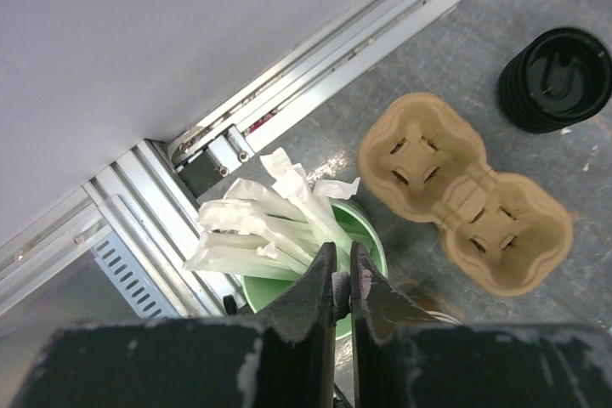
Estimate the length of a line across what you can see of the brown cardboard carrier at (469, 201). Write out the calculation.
Actual span ≈ 21.3 cm
Edges: (378, 120), (549, 272)
Span in the image = √((549 − 378)² + (272 − 120)²) = 229 px
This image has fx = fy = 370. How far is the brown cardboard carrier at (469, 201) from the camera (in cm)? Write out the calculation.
Distance from the camera = focal length × actual span / span in the image = 370 × 21.3 / 229 = 34.4 cm
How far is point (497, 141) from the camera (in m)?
0.41
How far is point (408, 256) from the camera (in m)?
0.42
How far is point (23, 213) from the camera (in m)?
0.38
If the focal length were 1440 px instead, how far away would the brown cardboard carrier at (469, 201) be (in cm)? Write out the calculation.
Distance from the camera = focal length × actual span / span in the image = 1440 × 21.3 / 229 = 133.9 cm
